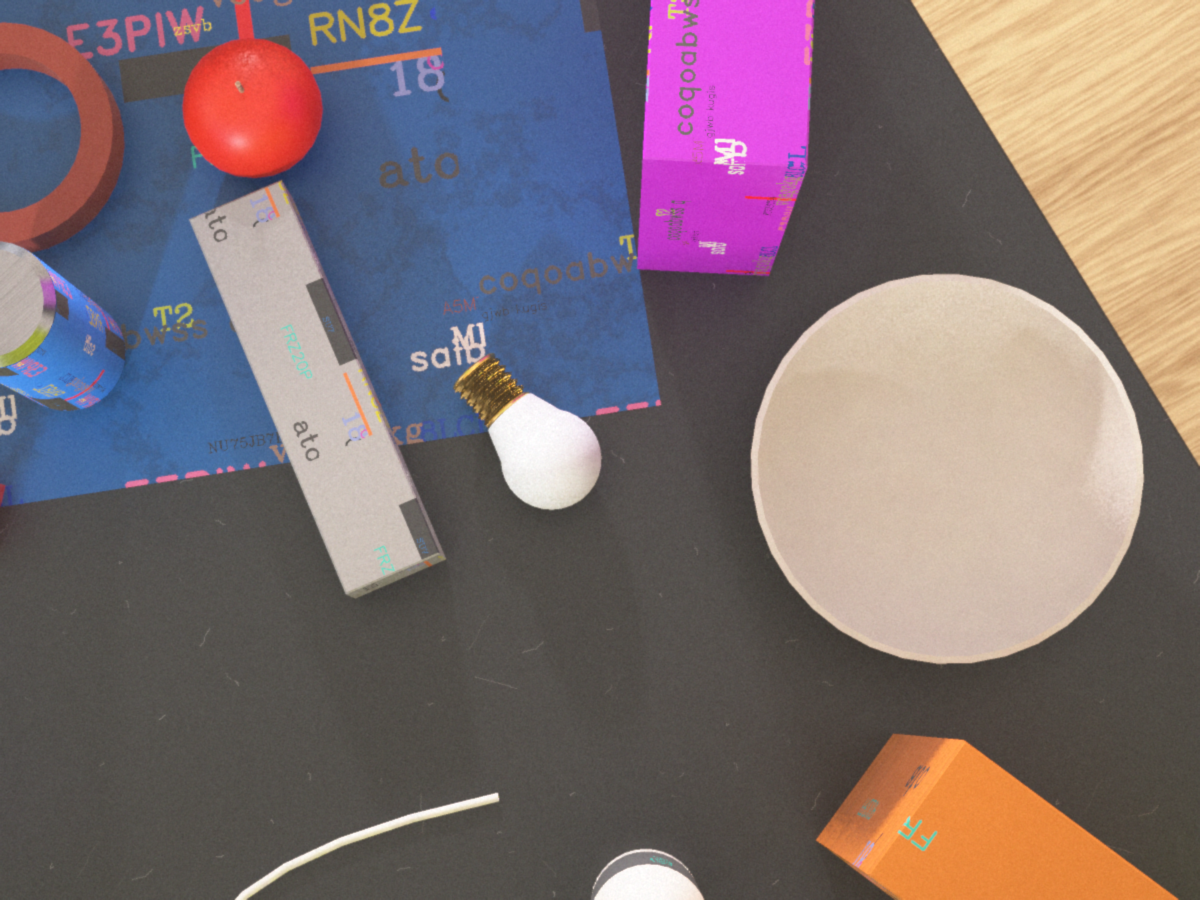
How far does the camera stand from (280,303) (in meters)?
0.971

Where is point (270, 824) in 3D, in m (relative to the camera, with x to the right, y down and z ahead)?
(-0.151, 0.171, 0.979)

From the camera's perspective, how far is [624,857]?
0.950 meters

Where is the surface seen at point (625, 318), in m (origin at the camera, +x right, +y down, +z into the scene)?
(0.012, -0.062, 1.006)

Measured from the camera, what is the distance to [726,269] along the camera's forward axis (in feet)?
3.272

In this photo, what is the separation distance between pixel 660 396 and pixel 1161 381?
105.8 centimetres

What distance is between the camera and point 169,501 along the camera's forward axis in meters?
0.997

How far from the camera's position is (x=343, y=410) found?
0.965 metres

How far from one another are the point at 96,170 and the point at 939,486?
41.6cm

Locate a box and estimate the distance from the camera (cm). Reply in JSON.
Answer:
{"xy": [317, 390], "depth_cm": 96.6}

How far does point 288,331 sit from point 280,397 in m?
0.030

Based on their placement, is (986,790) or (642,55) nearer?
(986,790)

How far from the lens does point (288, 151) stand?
97.5 centimetres

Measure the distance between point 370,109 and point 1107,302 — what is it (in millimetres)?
1095

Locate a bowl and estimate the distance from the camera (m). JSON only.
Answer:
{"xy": [947, 468], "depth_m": 0.992}

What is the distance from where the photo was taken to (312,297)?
97.1cm

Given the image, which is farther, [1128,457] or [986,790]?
[1128,457]

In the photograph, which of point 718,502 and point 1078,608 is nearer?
point 1078,608

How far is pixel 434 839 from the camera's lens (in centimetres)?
97.8
